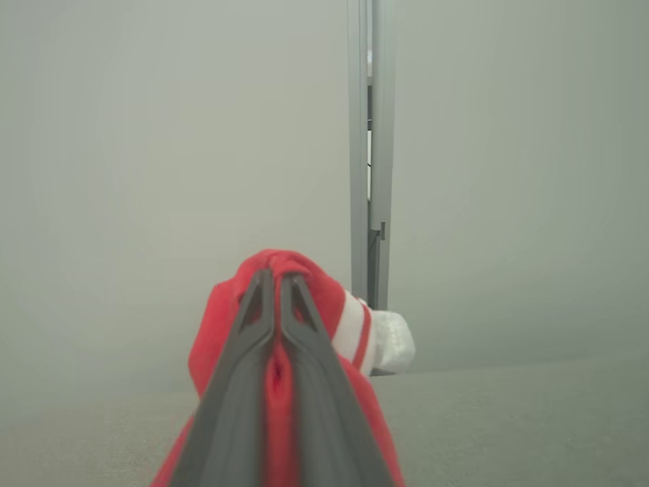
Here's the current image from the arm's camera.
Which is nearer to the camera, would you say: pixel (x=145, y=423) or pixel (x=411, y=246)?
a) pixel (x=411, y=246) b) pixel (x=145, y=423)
b

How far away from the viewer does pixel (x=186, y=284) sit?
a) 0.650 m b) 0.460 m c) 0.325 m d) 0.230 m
a

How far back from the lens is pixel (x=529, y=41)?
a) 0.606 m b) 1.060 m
a

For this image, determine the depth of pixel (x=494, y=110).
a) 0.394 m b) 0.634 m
b

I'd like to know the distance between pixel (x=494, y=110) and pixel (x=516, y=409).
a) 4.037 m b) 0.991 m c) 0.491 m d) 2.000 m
c

